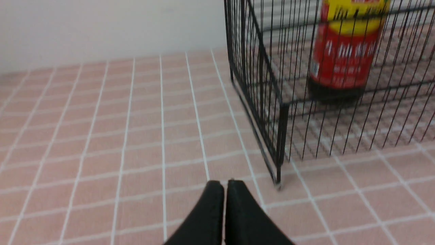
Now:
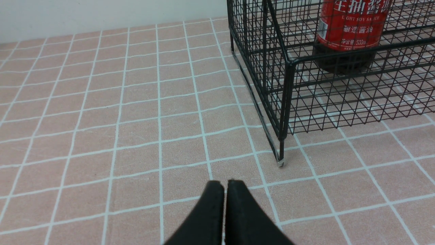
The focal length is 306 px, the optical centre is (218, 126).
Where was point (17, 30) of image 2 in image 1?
[28, 60]
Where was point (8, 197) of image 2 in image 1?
[18, 218]
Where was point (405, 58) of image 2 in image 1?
[393, 90]
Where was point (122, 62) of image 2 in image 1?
[128, 91]
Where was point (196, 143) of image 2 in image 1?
[198, 167]
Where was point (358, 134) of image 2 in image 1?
[351, 159]
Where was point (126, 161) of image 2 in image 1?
[131, 184]
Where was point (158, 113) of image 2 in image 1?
[162, 139]
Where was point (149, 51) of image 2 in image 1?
[154, 81]
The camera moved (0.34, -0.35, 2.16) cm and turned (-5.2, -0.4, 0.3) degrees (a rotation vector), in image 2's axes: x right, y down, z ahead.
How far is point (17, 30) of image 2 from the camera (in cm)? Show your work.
In image 1: (28, 60)
Lens distortion: small
With the camera's turn undone = (28, 60) rotated by (5.2, 0.4, -0.3) degrees = (26, 32)
Shift in x = 26 − 17 = 9 px, too small to triangulate
Estimated depth ≈ 53.7 cm
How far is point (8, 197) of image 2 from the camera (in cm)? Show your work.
In image 1: (18, 218)
Lens distortion: small
With the camera's turn undone = (18, 218) rotated by (5.2, 0.4, -0.3) degrees = (26, 189)
Shift in x = 26 − 8 = 18 px
Pixels from centre = 26 − 218 = -192 px
Depth = (focal length × move right − pixels from centre × move ahead) ÷ shift = (306 × 0.34 − (-192) × 2.16) ÷ 18 = (104.04 − (-414.72)) ÷ 18 = 518.76 ÷ 18 = 28.8 cm
